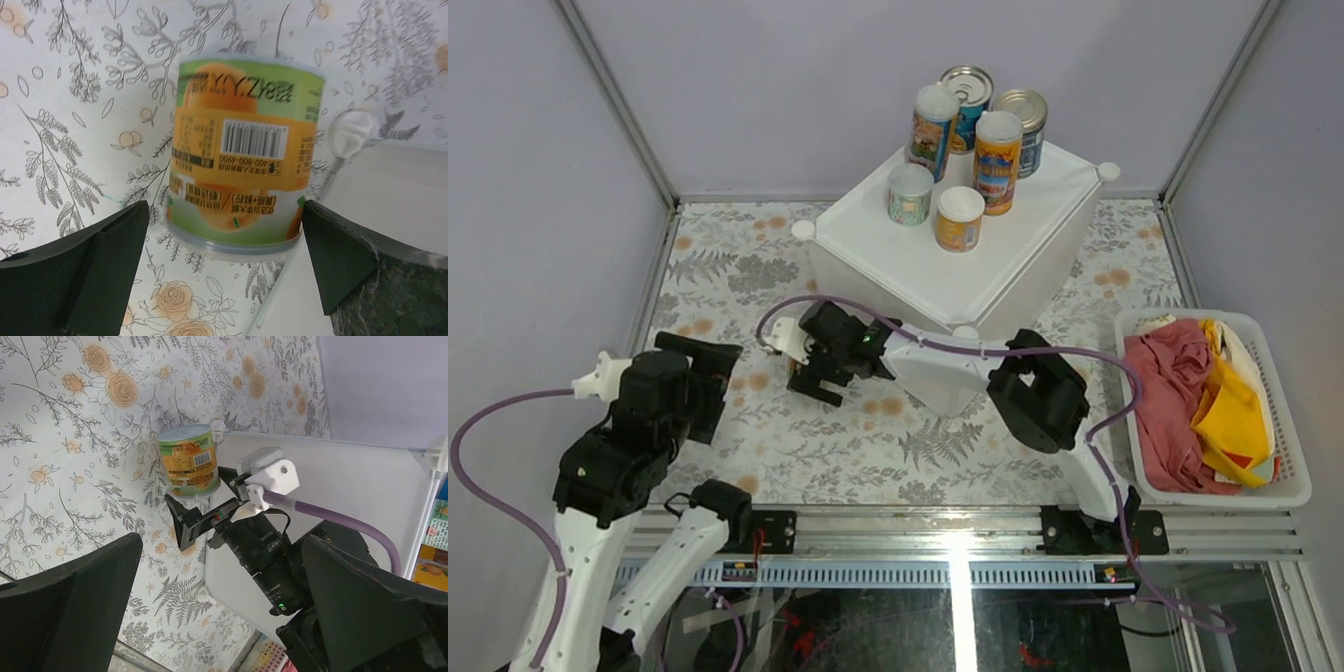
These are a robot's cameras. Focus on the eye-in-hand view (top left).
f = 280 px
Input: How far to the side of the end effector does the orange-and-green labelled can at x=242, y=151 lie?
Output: 0.007m right to line up with the orange-and-green labelled can at x=242, y=151.
